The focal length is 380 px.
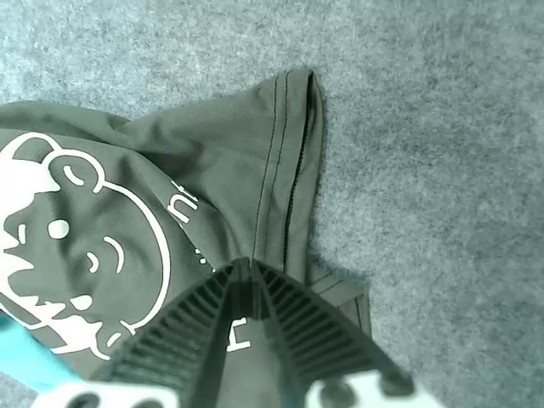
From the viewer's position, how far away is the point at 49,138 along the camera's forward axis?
189mm

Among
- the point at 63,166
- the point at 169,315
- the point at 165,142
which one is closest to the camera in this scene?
the point at 169,315

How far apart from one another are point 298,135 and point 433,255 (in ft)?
0.352

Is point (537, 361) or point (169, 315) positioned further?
point (537, 361)

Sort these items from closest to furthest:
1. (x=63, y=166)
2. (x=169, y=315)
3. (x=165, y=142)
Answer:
(x=169, y=315), (x=63, y=166), (x=165, y=142)

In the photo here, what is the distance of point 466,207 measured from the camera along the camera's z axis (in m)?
0.224

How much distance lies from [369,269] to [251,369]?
9.1cm

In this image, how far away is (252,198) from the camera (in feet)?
0.699

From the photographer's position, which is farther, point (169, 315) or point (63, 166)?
point (63, 166)

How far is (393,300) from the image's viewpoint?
9.17 inches

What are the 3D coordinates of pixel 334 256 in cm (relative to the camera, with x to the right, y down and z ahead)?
(3.8, 3.1, 23.2)

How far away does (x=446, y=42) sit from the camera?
0.215 meters

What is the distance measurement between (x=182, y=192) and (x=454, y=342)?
0.605ft

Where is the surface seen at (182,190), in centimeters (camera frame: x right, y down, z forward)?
(-4.7, -0.7, 20.4)

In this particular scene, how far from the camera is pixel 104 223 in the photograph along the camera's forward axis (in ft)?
0.665

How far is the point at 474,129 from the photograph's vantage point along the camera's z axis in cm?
21.9

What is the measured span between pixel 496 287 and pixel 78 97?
274mm

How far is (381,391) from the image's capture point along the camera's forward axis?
7.6 cm

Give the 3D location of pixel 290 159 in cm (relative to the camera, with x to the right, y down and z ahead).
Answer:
(1.1, -2.6, 21.9)

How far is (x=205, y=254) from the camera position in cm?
20.4

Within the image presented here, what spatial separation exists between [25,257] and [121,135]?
0.078m

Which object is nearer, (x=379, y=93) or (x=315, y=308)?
(x=315, y=308)

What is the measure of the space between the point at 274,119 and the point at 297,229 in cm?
6.4
